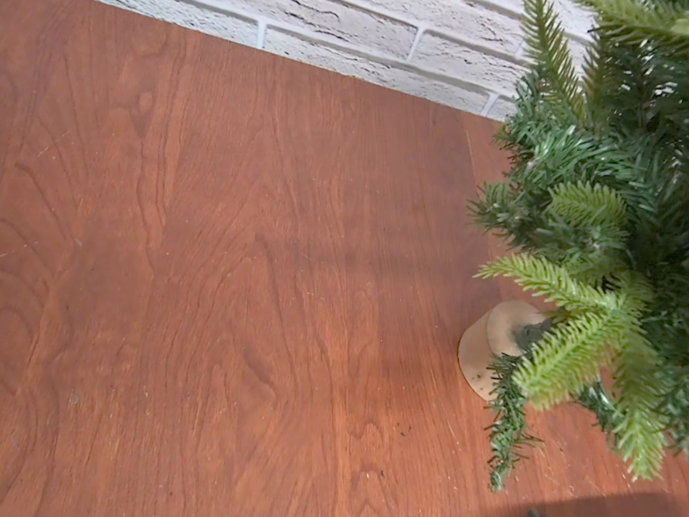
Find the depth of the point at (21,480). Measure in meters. roughly 0.258 meters
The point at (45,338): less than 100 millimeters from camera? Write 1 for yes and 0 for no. 0
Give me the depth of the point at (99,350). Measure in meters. roughly 0.306 meters
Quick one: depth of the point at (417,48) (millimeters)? roughly 540 millimeters
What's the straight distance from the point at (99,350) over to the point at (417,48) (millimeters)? roughly 463 millimeters
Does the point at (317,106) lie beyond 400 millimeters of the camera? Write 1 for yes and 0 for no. 1
